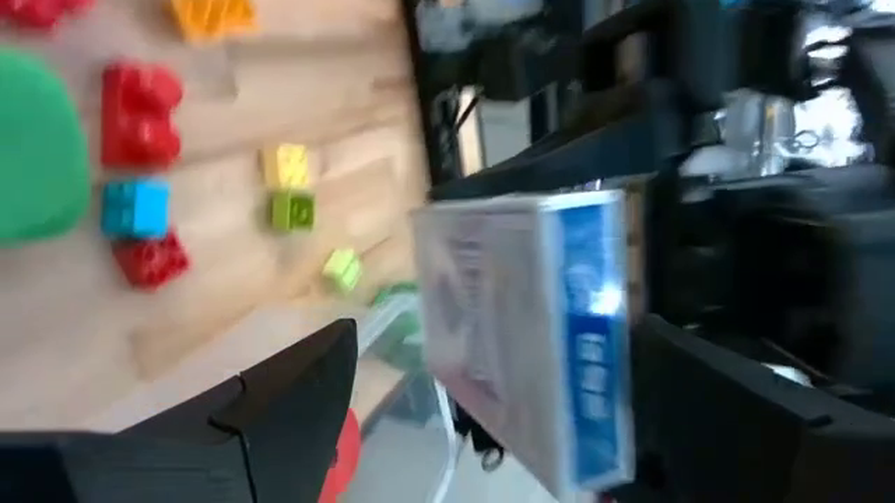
How much more must the gripper move forward for its fingers to be level with the red block at (141,85)? Tell me briefly. -> 18.2 centimeters.
Which way to the green die at (294,203) from the tool tip, left or right? Tell me briefly. -> Hmm, left.
How far in the gripper's pointing direction does the green die at (294,203) lie beyond the fingertips? Tell me briefly. -> The green die at (294,203): 28.6 centimeters.
